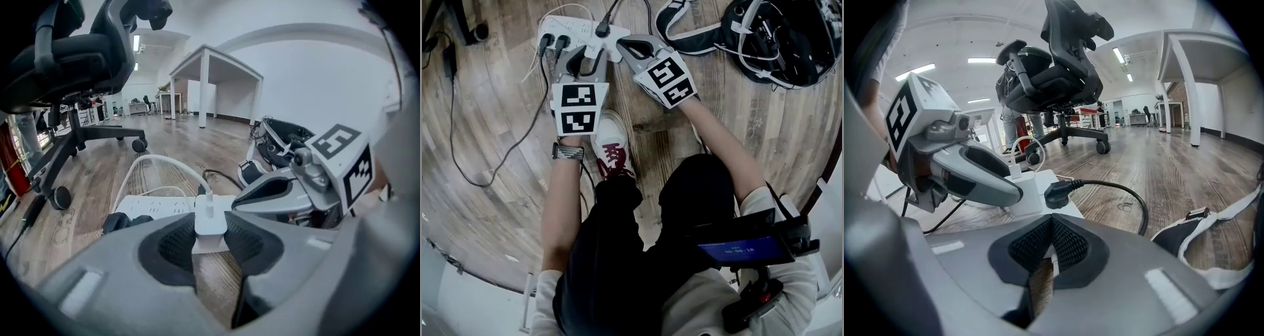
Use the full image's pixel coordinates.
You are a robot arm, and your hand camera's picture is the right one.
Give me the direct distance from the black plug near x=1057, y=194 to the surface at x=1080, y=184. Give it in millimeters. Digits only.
42

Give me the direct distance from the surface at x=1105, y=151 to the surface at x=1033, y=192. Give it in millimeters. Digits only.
427

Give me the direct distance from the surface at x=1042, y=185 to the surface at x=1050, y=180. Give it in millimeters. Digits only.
28

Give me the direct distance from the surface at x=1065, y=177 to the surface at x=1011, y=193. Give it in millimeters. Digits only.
204

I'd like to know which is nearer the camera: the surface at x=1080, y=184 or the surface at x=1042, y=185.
surface at x=1080, y=184

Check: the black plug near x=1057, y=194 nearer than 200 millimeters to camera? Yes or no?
Yes.

